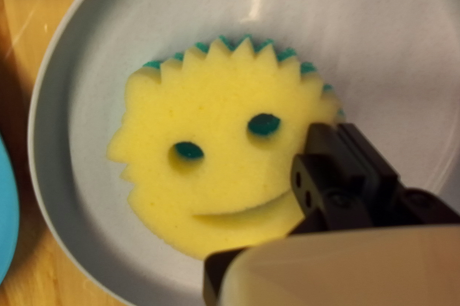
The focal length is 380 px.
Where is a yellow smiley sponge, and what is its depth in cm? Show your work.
Position in the image: (224, 129)
Endpoints: (176, 249), (254, 48)
Apparent span = √((254 - 176)² + (249 - 48)²) = 216 px
Real span ≈ 9.7 cm
Distance = focal length · real span / apparent span = 380 · 9.7 / 216 = 17.1 cm
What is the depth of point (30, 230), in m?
0.23
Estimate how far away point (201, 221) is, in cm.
17.4
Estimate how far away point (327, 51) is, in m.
0.19
